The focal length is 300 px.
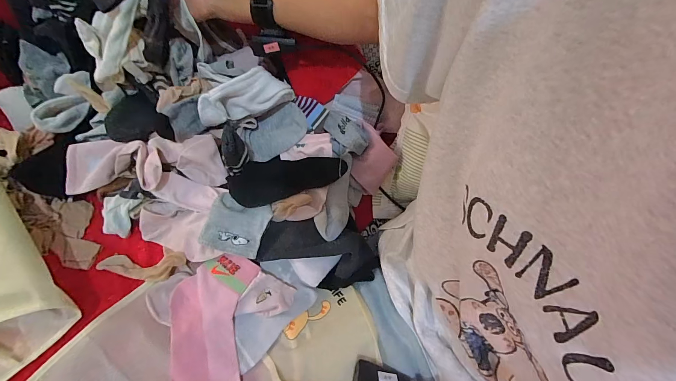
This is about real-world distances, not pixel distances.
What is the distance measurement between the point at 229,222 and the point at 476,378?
363mm

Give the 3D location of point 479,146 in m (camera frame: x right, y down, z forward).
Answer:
(0.120, -0.037, 0.254)

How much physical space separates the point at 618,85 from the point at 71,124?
0.702 metres

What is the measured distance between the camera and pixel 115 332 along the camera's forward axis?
39.0cm

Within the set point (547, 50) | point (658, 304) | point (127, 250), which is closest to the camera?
point (658, 304)

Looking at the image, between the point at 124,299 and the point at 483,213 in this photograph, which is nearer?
the point at 483,213

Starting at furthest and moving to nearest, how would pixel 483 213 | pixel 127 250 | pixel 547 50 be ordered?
pixel 127 250
pixel 483 213
pixel 547 50

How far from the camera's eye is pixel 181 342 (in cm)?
39.9

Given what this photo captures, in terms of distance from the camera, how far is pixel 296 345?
16.07 inches

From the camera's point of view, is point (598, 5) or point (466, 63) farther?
point (466, 63)

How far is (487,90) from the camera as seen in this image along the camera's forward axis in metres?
0.232

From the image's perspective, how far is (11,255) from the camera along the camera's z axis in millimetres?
400

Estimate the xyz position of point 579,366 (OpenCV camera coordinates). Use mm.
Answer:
(144, 104, 178)

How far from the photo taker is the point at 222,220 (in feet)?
1.388

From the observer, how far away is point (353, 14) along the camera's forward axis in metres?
0.400

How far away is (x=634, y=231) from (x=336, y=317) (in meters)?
0.356

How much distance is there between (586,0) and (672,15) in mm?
35

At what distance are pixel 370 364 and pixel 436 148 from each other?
271mm

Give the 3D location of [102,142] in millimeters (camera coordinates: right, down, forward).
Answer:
(-386, -79, 492)

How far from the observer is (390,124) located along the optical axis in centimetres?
58.6

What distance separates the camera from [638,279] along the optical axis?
149 millimetres

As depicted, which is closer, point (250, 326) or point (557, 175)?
point (557, 175)

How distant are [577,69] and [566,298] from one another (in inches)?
5.33
